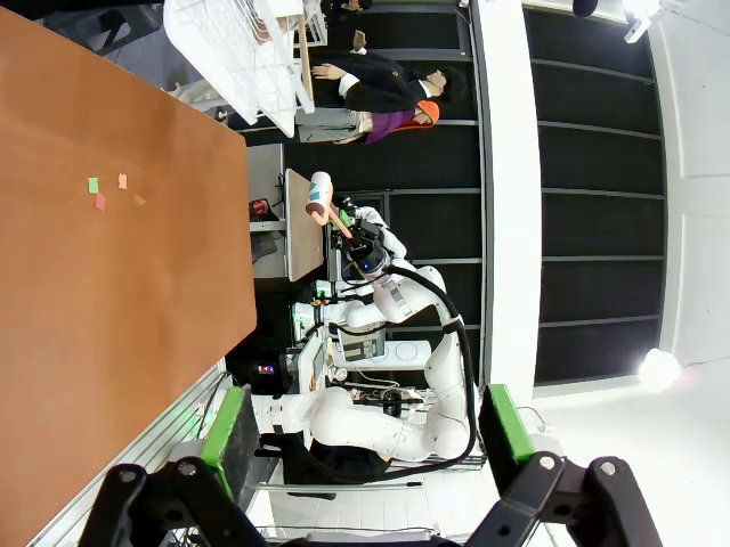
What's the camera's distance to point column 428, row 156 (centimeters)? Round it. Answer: Point column 428, row 156 sits 351 centimeters from the camera.
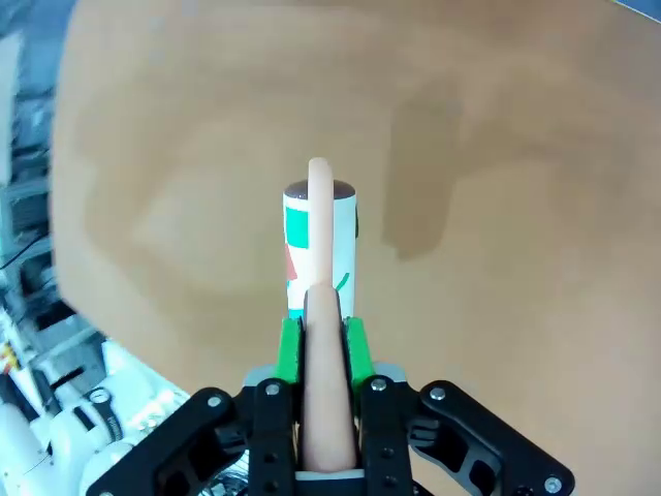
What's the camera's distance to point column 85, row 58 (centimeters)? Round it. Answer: Point column 85, row 58 sits 45 centimeters from the camera.
